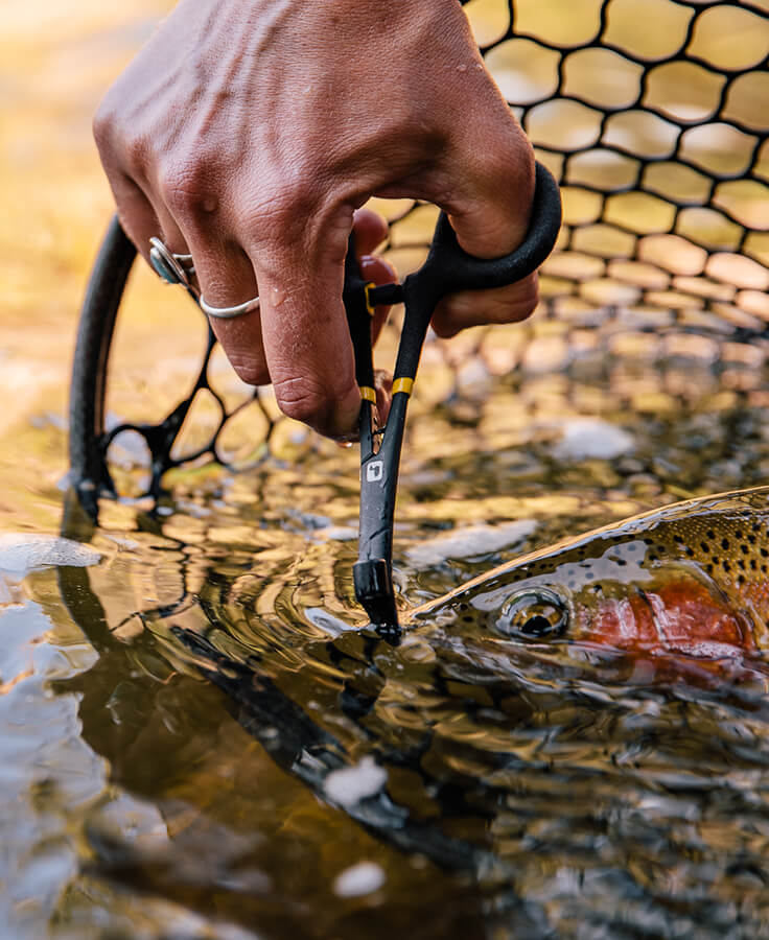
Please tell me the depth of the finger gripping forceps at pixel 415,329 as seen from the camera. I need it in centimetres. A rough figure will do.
42
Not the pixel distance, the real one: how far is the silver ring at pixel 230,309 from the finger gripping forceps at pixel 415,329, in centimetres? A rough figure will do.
6
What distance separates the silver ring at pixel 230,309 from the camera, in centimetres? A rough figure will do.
41
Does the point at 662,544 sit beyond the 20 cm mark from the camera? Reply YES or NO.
YES
